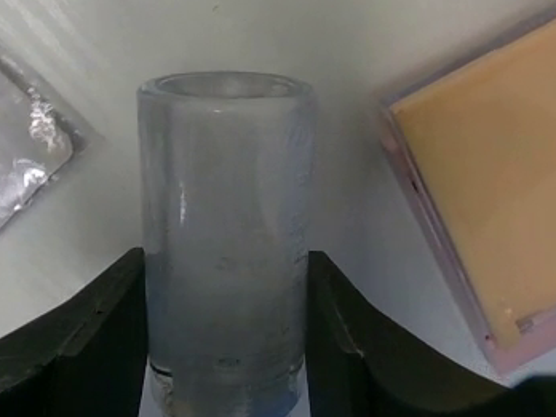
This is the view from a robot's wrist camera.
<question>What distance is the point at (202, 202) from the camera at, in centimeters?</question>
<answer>about 11.6 cm</answer>
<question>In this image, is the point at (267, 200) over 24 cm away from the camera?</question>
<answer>no</answer>
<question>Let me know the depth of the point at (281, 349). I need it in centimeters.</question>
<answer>about 13.1 cm</answer>
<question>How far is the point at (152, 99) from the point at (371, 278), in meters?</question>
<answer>about 0.078 m</answer>
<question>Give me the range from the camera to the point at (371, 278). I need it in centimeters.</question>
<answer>about 16.5 cm</answer>
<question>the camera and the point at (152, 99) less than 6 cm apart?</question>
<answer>no</answer>
